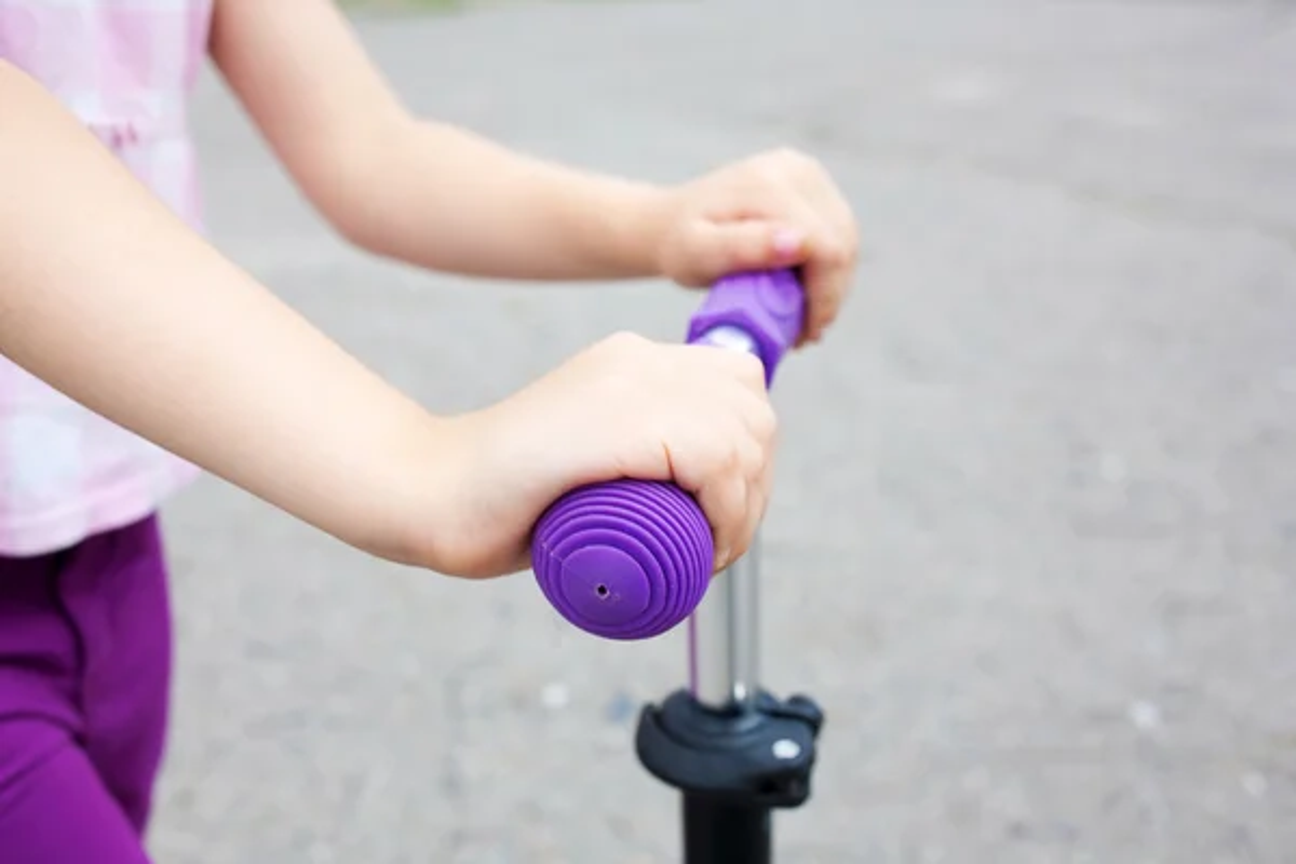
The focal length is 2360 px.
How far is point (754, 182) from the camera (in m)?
0.825
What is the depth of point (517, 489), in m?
0.620
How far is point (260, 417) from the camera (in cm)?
63.4
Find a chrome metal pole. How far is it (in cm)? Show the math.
Location: (729, 612)
Endpoints: (724, 707), (737, 331)
Span in the image = √((737 - 724)² + (707 - 331)²) = 376 px
Actual span ≈ 13.0 cm
Distance = focal length · actual span / span in the image = 2360 · 13.0 / 376 = 81.6 cm
